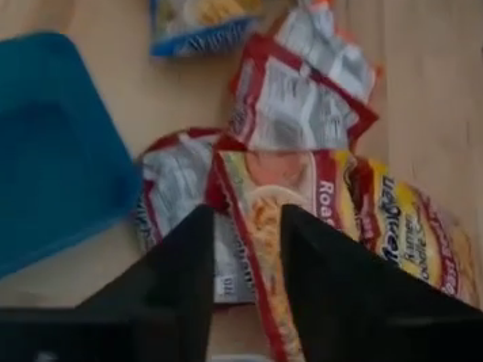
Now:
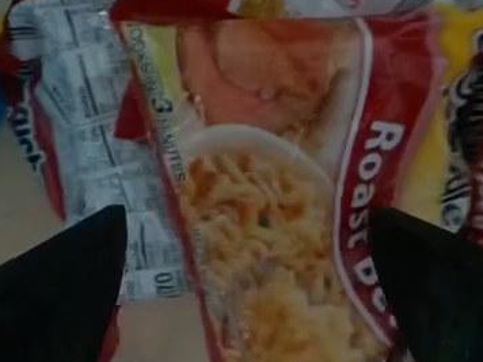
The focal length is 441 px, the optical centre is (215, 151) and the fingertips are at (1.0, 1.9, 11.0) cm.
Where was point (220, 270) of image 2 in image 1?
[270, 252]
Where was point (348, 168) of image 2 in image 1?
[316, 199]
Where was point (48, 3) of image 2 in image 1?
[164, 153]
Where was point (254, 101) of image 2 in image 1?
[276, 176]
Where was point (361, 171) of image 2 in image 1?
[321, 201]
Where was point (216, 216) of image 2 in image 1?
[264, 226]
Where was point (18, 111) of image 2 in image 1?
[139, 207]
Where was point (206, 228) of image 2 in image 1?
[261, 233]
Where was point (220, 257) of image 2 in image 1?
[269, 246]
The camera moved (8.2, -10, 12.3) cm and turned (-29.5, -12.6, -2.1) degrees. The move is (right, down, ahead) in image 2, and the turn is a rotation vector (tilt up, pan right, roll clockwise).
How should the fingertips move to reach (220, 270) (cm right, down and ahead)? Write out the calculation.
In image 1: (270, 252)
Lens distortion: small
With the camera's turn undone = (270, 252) rotated by (29.5, 12.6, 2.1) degrees = (377, 22)
Disparity in y = 22 - 270 = -248 px
Pixels from centre = 22 - 151 = -129 px
Depth = (focal length * move down - pixels from centre * move ahead) / disparity = (441 * (-10) - (-129) * 12.3) / (-248) = (-4410 - (-1586.7)) / (-248) = -2823.3 / (-248) = 11.4 cm
Right of the camera = (x - centre x) * depth / focal length = (220 - 215) * 11.4 / 441 = 0.1 cm
Down from the camera = (y - centre y) * depth / focal length = (270 - 151) * 11.4 / 441 = 3.1 cm
Offset = (right, down, depth) - fingertips = (0.1, 3.1, 11.4) - (1.0, 1.9, 11.0) = (-0.9, 1.2, 0.4) cm
Between the fingers? maybe
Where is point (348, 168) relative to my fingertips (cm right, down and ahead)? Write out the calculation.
In image 1: (316, 199)
Lens distortion: small
With the camera's turn undone = (316, 199) rotated by (29.5, 12.6, 2.1) degrees = (444, -39)
Disparity in y = -39 - 168 = -207 px
Pixels from centre = -39 - 151 = -190 px
Depth = (focal length * move down - pixels from centre * move ahead) / disparity = (441 * (-10) - (-190) * 12.3) / (-207) = (-4410 - (-2337)) / (-207) = -2073 / (-207) = 10.0 cm
Right of the camera = (x - centre x) * depth / focal length = (348 - 215) * 10.0 / 441 = 3.0 cm
Down from the camera = (y - centre y) * depth / focal length = (168 - 151) * 10.0 / 441 = 0.4 cm
Offset = (right, down, depth) - fingertips = (3.0, 0.4, 10.0) - (1.0, 1.9, 11.0) = (2.0, -1.5, -1.0) cm
Between the fingers? maybe
